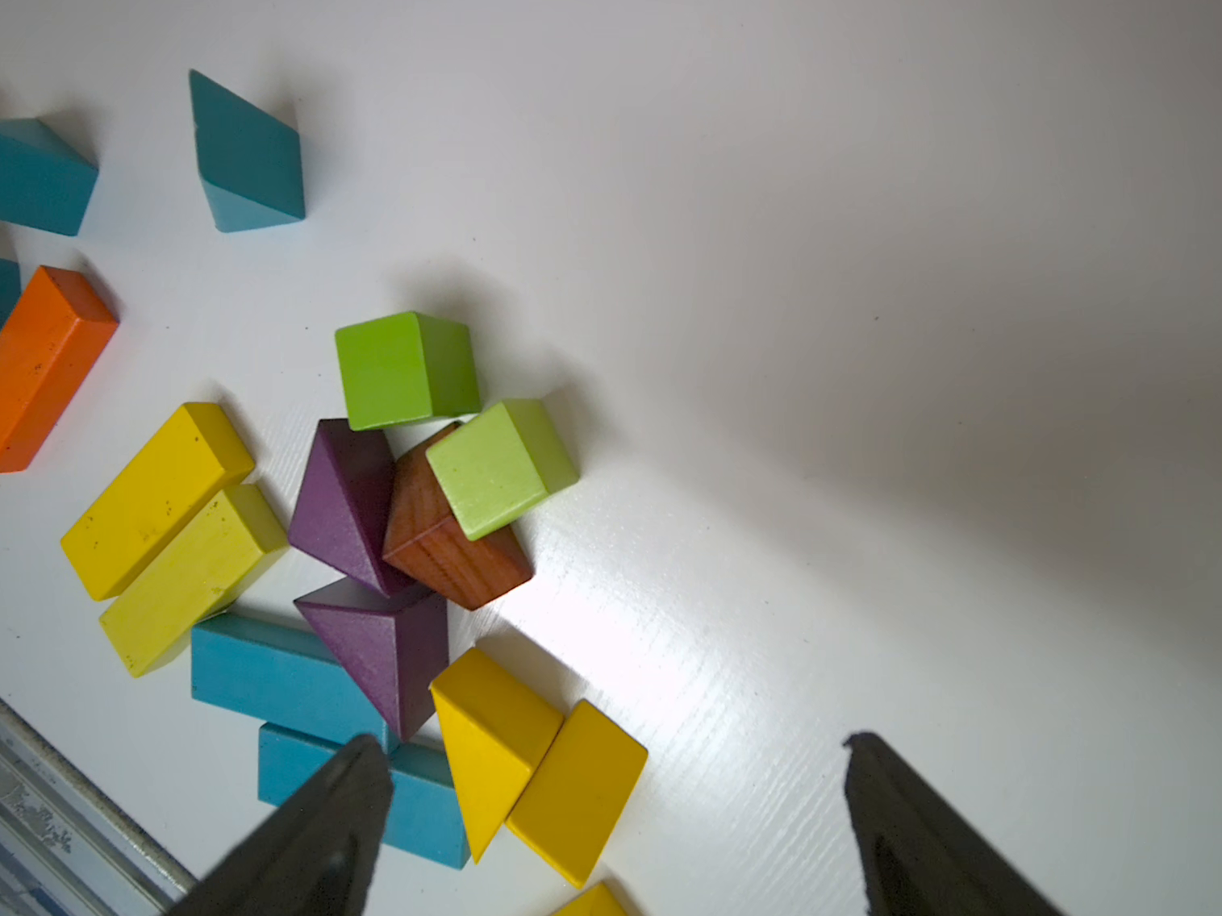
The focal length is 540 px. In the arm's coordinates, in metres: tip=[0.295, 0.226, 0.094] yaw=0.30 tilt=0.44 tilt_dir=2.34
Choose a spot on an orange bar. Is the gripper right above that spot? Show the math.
Orange bar: at (34, 366)
Spot straight below the gripper: (657, 607)
Offset right in the image ≈ -0.250 m
Offset up in the image ≈ 0.077 m
Image right, in the arm's axes = (cos(yaw), sin(yaw)) = (cos(0.30), sin(0.30)) = (0.955, 0.296)
Image up, in the arm's axes = (-sin(yaw), cos(yaw)) = (-0.296, 0.955)
Move = offset right × image right + offset up × image up = -0.250 × (0.955, 0.296) + 0.077 × (-0.296, 0.955) = (-0.262, 0.000) m
Target = tip + move = (0.295, 0.226) + (-0.262, 0.000) = (0.033, 0.226) m
Length of the move = √((-0.262)² + 0.000²) = 0.262 m
Lined up (within 0.02 m)? 0.262 ≥ 0.02, so no
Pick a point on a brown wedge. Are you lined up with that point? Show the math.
Brown wedge: at (456, 561)
Spot straight below the gripper: (657, 607)
Offset right in the image ≈ -0.063 m
Offset up in the image ≈ 0.015 m
Image right, in the arm's axes = (cos(yaw), sin(yaw)) = (cos(0.30), sin(0.30)) = (0.955, 0.296)
Image up, in the arm's axes = (-sin(yaw), cos(yaw)) = (-0.296, 0.955)
Move = offset right × image right + offset up × image up = -0.063 × (0.955, 0.296) + 0.015 × (-0.296, 0.955) = (-0.065, -0.004) m
Target = tip + move = (0.295, 0.226) + (-0.065, -0.004) = (0.230, 0.222) m
Length of the move = √((-0.065)² + (-0.004)²) = 0.065 m
Lined up (within 0.02 m)? 0.065 ≥ 0.02, so no
